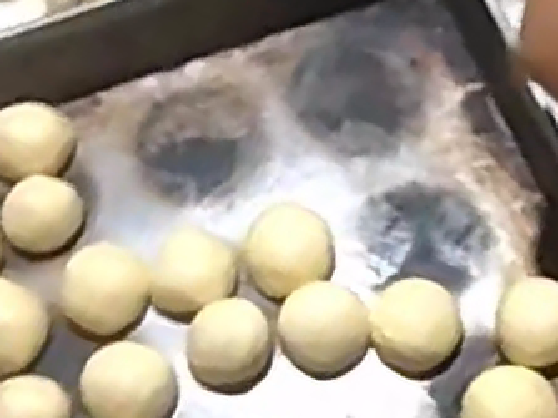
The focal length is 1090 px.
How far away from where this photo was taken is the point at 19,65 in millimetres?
743

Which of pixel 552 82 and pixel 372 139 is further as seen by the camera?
pixel 372 139

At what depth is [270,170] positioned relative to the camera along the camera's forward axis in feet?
2.410

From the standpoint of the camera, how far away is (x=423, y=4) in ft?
2.596

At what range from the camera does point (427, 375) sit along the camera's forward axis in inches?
25.92

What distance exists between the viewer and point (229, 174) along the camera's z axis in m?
0.744

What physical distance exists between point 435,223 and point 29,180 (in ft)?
0.874

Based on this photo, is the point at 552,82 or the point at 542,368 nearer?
the point at 552,82

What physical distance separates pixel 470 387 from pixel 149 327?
8.20 inches

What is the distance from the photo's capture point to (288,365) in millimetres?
681

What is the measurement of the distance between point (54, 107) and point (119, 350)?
0.652ft

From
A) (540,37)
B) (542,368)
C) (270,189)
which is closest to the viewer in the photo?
(540,37)

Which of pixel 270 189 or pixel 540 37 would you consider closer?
pixel 540 37

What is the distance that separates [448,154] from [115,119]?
0.228 meters

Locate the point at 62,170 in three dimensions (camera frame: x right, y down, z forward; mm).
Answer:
(-145, -25, 749)

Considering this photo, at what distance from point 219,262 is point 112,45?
169 millimetres

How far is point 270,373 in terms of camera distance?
0.679m

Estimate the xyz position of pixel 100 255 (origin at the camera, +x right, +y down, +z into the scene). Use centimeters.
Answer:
(-11.0, 2.9, 68.2)

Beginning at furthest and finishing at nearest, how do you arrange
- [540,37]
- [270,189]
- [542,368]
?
1. [270,189]
2. [542,368]
3. [540,37]

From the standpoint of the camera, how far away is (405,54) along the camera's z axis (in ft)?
2.542

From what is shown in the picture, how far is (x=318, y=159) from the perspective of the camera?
73.6 cm

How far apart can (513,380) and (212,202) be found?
9.30 inches

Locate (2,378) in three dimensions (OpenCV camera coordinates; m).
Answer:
(-0.170, 0.105, 0.677)
